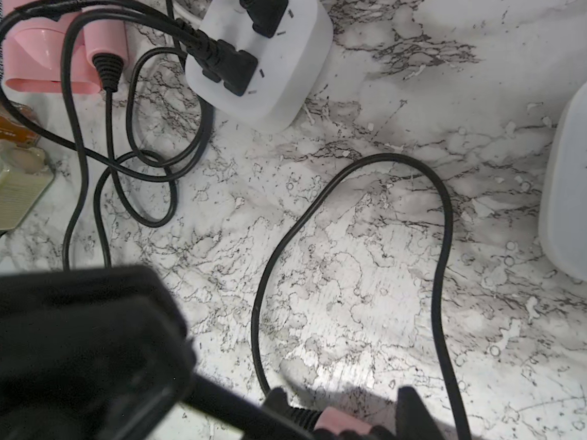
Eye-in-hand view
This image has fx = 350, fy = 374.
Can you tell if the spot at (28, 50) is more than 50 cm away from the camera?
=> no
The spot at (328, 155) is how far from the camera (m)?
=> 0.247
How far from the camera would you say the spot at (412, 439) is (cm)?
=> 7.8
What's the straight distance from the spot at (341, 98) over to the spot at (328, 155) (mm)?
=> 40
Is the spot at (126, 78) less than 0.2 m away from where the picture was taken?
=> no
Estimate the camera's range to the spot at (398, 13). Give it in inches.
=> 9.0
